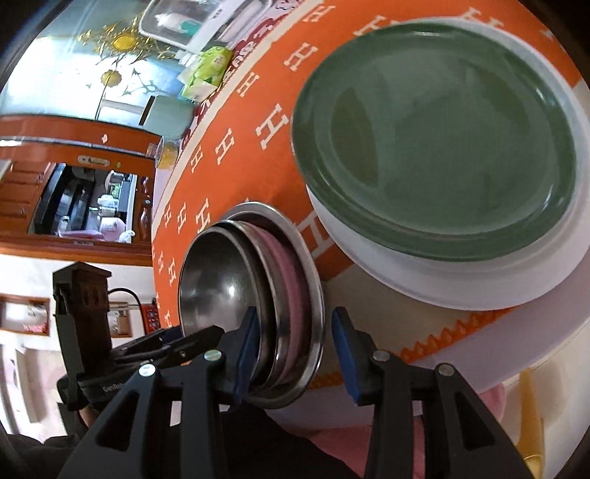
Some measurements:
Between the surface at (169, 147) and the surface at (296, 300), which is further from where the shot was taken? Use a full sentence.
Answer: Of the pair the surface at (296, 300) and the surface at (169, 147), the one farther out is the surface at (169, 147).
Tell me which of the surface at (410, 300) and the surface at (374, 397) is more distant from the lens. Use a full sentence.
Answer: Seen from the camera, of the surface at (410, 300) and the surface at (374, 397) the further one is the surface at (410, 300).
Need the farther of the surface at (159, 99) and the surface at (391, 102) from the camera. Use a full sentence.
Answer: Of the surface at (159, 99) and the surface at (391, 102), the more remote from the camera is the surface at (159, 99).
Under 4 centimeters from the camera, the surface at (395, 219)?
Answer: Nope.
